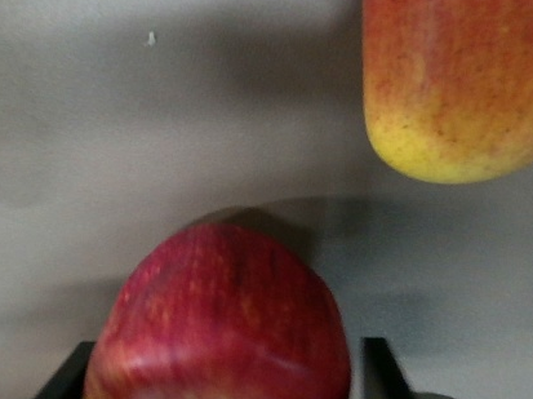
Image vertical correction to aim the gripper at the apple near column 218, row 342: Up.
